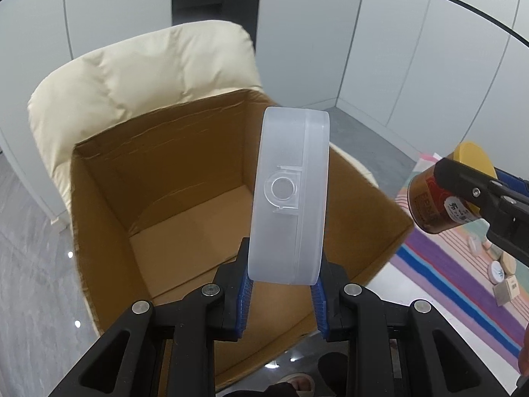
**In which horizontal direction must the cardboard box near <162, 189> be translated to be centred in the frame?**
right

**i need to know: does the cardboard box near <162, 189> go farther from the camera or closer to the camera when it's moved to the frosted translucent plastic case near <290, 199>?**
closer

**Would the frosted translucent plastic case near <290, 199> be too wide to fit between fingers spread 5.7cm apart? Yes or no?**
no

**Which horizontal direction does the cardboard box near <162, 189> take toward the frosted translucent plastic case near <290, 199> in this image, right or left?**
right

